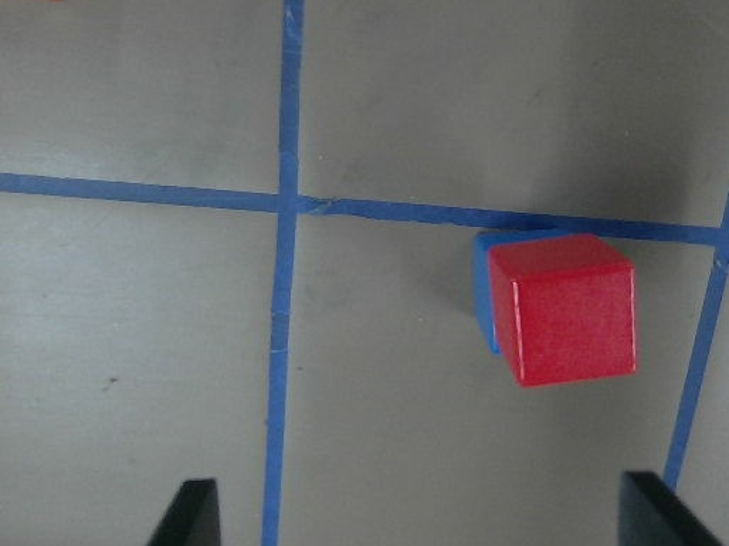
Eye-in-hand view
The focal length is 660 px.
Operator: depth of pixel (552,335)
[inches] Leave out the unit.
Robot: 10.4
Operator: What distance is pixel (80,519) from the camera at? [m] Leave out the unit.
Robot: 0.405
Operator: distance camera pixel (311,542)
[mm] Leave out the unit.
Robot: 410
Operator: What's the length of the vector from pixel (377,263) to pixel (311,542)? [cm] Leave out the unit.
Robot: 18.4
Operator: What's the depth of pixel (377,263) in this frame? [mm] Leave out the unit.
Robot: 356
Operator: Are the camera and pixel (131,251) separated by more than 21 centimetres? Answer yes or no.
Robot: Yes.
